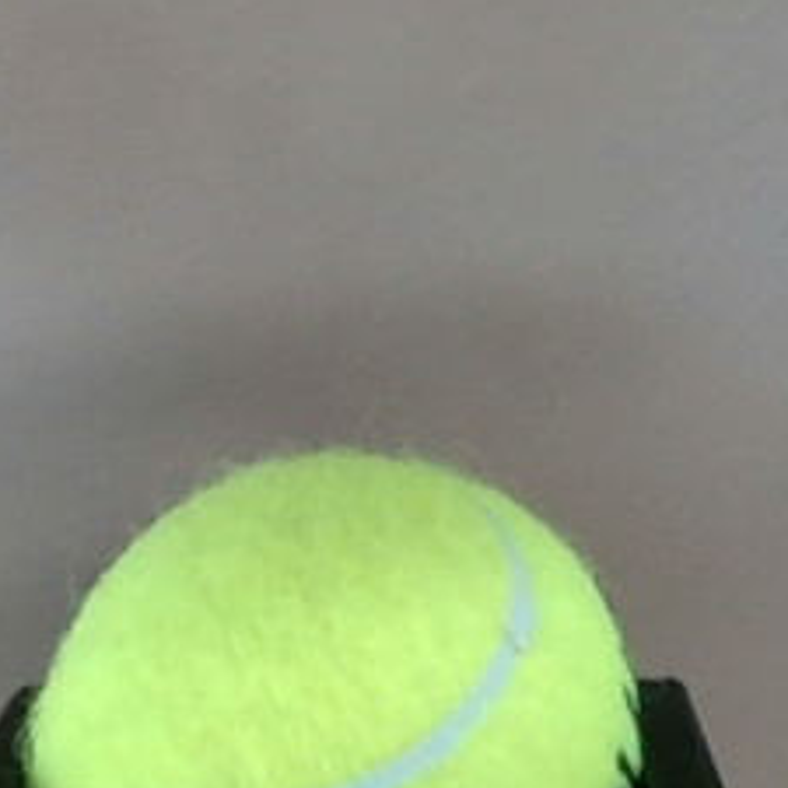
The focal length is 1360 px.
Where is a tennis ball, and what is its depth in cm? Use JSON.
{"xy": [334, 730], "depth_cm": 11.5}
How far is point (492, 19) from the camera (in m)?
0.334
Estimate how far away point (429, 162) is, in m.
0.335
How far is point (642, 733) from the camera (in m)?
0.136
